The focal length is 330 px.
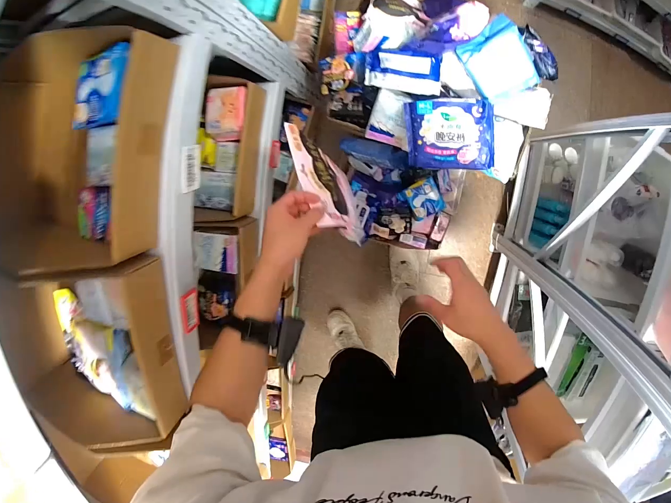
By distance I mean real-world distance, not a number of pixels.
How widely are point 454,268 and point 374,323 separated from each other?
0.91 metres

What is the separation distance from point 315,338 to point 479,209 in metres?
0.87

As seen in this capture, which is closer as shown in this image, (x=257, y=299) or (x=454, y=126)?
(x=257, y=299)

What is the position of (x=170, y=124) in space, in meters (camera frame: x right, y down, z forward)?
(-0.233, -0.181, 0.392)

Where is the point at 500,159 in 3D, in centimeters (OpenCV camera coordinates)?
(38.1, -22.1, 67.0)

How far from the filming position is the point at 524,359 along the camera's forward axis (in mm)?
382

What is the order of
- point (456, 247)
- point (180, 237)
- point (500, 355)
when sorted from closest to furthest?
point (500, 355)
point (180, 237)
point (456, 247)

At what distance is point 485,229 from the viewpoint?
116.5 cm

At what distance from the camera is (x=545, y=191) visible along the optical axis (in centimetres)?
89.4

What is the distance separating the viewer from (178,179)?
0.41m

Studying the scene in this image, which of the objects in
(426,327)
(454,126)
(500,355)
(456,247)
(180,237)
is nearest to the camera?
(500,355)

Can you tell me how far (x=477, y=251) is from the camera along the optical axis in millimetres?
1200

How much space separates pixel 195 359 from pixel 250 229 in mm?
314

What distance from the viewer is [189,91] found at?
0.39 metres

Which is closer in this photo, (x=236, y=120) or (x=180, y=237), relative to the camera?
(x=180, y=237)

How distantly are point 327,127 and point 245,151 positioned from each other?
0.58m

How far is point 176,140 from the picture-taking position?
39.7cm

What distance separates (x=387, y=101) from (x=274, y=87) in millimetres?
268

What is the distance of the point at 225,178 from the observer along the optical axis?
0.70m

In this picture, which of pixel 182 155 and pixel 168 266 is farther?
pixel 168 266

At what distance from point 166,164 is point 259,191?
0.36 m

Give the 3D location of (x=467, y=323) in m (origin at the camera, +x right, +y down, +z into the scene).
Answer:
(0.188, 0.102, 0.431)

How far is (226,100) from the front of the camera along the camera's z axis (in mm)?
630
